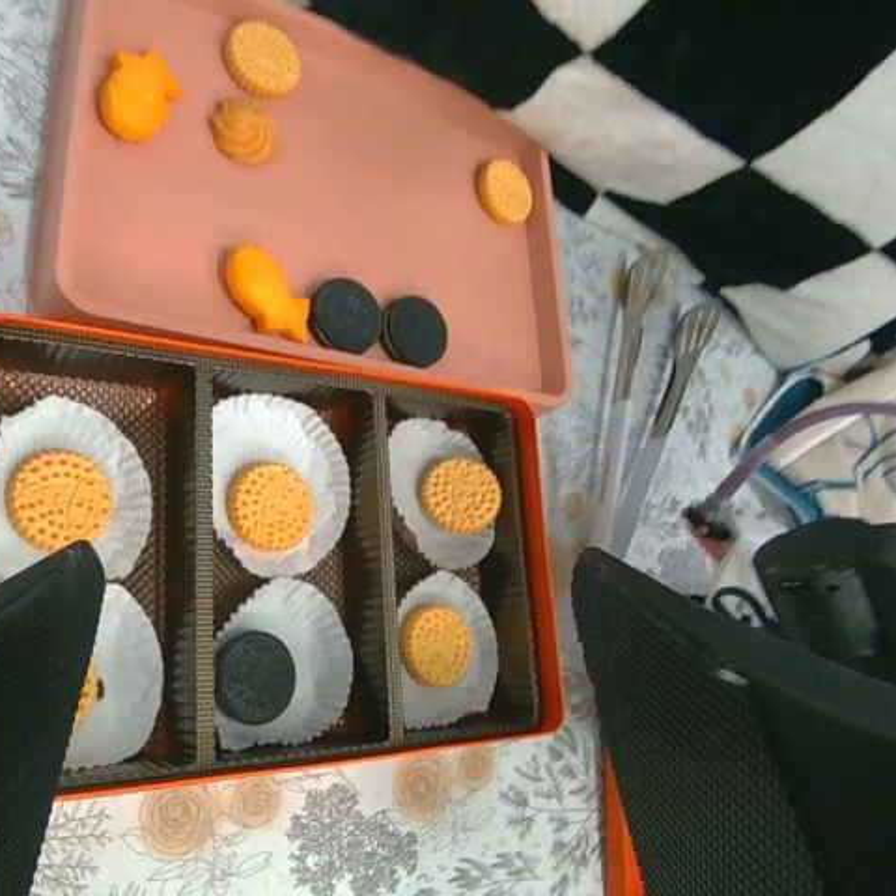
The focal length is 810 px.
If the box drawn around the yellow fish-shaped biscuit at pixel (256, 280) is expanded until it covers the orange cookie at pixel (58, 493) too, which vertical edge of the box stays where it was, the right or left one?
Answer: right
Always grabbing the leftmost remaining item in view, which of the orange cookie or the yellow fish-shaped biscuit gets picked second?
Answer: the yellow fish-shaped biscuit
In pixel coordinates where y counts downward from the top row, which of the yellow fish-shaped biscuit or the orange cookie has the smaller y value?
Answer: the yellow fish-shaped biscuit
